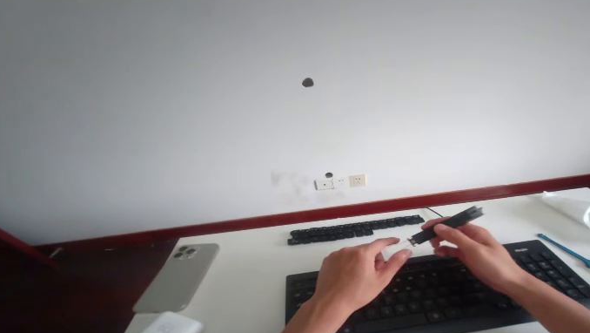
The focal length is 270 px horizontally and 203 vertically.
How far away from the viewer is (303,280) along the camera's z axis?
1.284 ft

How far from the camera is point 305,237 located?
0.51 metres

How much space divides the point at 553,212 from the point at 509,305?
0.31 meters

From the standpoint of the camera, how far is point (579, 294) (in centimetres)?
25.3

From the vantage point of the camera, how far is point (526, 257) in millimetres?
329

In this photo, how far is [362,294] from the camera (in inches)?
11.12

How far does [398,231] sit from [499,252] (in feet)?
0.71

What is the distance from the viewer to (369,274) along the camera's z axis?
0.29 m

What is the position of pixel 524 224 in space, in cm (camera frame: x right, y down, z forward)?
(42.9, 13.8, 41.7)

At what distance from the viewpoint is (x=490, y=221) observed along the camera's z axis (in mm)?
449

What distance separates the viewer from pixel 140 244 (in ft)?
5.61

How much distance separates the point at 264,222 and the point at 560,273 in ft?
4.14

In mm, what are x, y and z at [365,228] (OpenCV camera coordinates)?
(134, 155, 491)

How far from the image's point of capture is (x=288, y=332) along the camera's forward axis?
268 millimetres

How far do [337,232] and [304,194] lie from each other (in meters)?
0.96

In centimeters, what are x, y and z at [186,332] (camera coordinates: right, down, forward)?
(-14.1, 28.3, 34.3)
